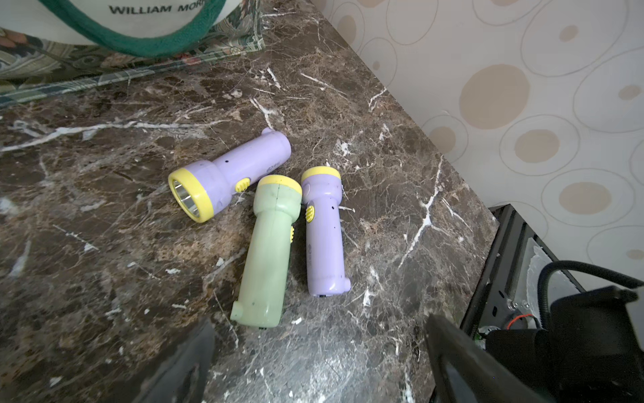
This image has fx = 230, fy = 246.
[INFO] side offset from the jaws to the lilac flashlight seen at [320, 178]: right: 0.2 cm
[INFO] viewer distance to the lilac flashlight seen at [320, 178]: 23.4 cm
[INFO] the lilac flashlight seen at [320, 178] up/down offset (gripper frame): up: 0.2 cm
